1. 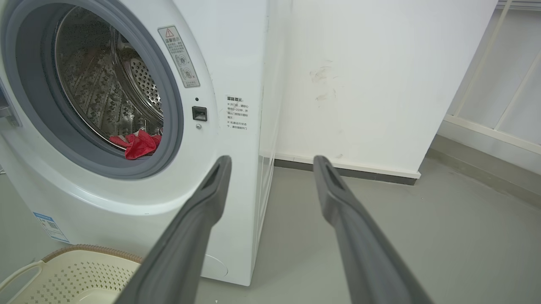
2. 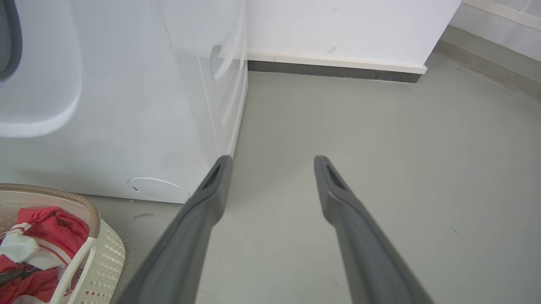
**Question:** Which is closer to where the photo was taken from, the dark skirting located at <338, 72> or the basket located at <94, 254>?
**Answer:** The basket is nearer.

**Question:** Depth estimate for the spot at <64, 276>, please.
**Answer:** 24.4 cm or so.

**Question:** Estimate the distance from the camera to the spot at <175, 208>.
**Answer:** The spot at <175, 208> sits about 47.3 cm away.

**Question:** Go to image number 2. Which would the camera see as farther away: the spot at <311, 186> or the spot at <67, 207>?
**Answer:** the spot at <311, 186>

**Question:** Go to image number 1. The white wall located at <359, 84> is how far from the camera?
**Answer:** 80.8 cm, roughly.

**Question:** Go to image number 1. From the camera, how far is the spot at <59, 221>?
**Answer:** Roughly 52.3 cm from the viewpoint.

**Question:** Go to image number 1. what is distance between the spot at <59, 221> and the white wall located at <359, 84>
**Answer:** My estimate is 104.5 cm.

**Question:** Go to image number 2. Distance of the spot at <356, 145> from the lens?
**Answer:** 61.7 cm from the camera.

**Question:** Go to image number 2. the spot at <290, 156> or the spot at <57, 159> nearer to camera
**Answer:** The nearer one is the spot at <57, 159>.

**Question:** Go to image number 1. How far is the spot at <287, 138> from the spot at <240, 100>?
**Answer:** Roughly 70.6 cm in a straight line.

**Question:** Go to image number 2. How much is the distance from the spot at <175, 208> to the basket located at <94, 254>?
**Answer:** About 18.8 cm.

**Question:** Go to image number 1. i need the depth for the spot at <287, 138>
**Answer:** 98.1 cm, roughly.

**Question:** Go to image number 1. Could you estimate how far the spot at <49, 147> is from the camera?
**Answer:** The camera is 42.1 cm from the spot at <49, 147>.

